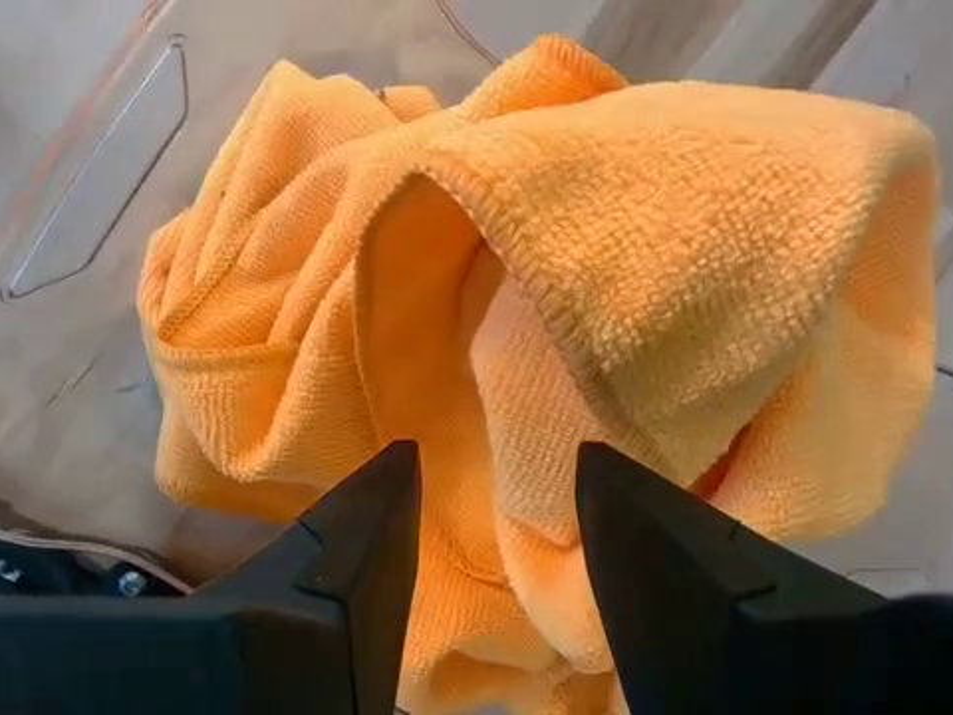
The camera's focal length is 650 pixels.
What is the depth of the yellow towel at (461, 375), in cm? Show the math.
Real size: about 20.9 cm
Edges: (157, 375), (932, 375)
Apparent size = 932 - 157 = 775 px
Depth = focal length * real size / apparent size = 650 * 20.9 / 775 = 17.5 cm
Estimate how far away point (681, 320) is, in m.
0.112
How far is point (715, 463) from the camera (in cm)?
14.1
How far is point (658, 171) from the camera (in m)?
0.114
